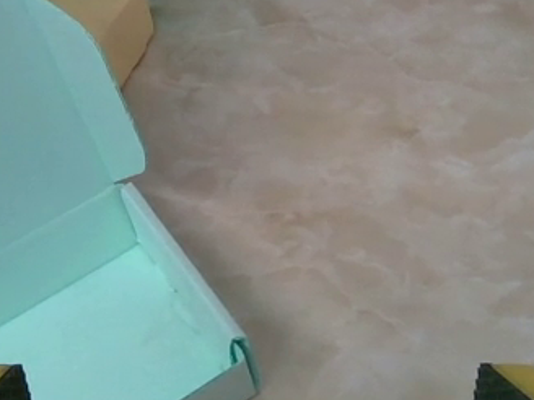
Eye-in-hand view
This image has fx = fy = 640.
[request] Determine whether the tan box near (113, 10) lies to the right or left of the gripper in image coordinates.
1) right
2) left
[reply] 2)
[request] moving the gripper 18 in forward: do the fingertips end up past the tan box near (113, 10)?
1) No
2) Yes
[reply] 2)
